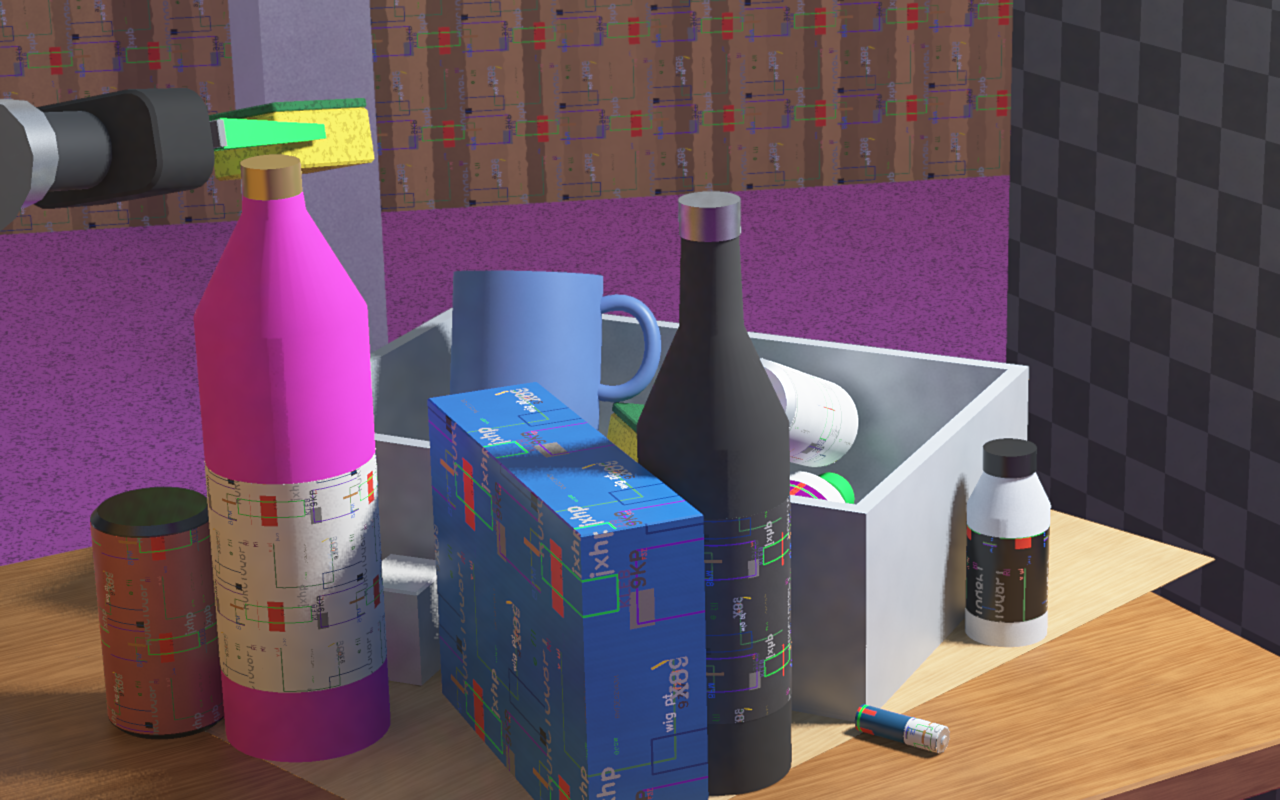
From where this photo was taken, how far away is the box at pixel column 567, row 601? Use feet. Answer in JSON.
Answer:
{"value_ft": 4.4}
Tell me the distance between the camera and the battery at pixel column 902, row 728. Use feet. Answer in JSON.
Answer:
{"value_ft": 4.9}
Between the bottle at pixel column 291, row 483 and the spot at column 80, row 297, which is nearer the lens? Answer in JSON.
Answer:
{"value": "bottle at pixel column 291, row 483"}
The spot at column 141, row 769 is how far from the camera? Use feet. Answer in JSON.
Answer:
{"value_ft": 4.9}
